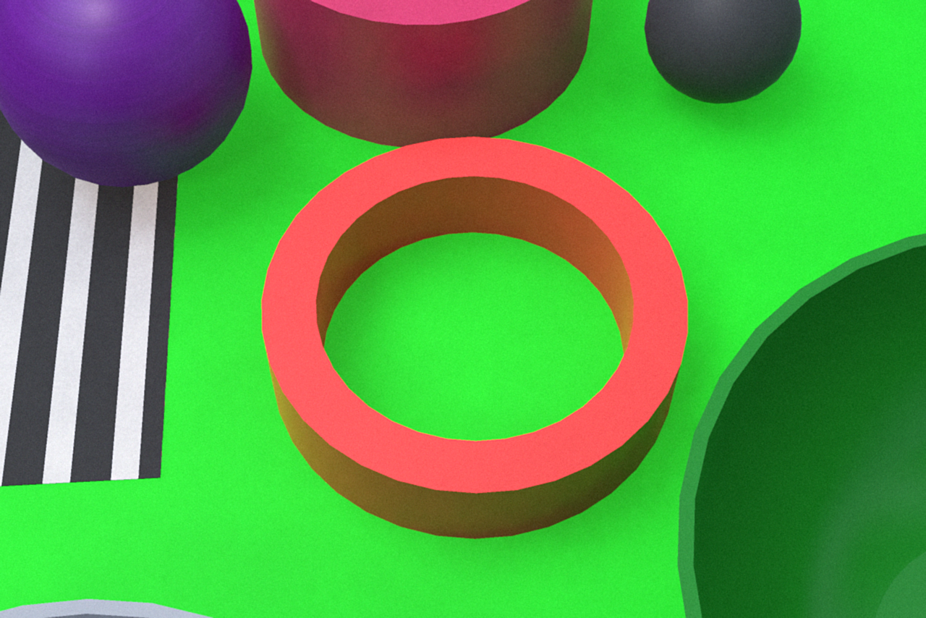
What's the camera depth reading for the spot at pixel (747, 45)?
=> 38.0 centimetres.
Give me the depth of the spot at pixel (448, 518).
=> 32.9 centimetres.
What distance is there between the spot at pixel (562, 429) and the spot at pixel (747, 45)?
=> 12.3 centimetres.
